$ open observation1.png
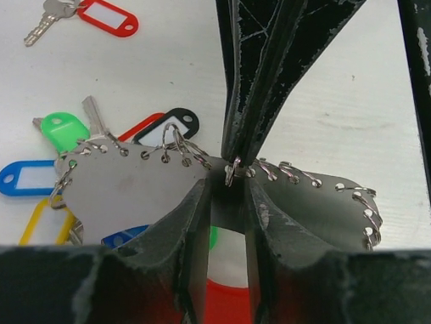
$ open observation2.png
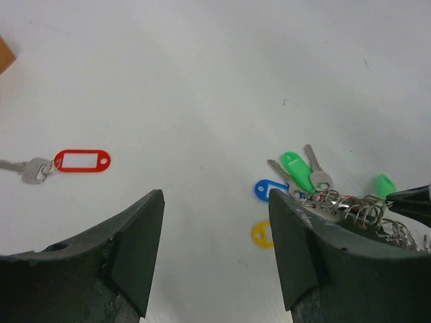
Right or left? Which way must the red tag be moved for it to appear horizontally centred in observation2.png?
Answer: right
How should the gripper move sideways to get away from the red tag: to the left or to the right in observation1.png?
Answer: right
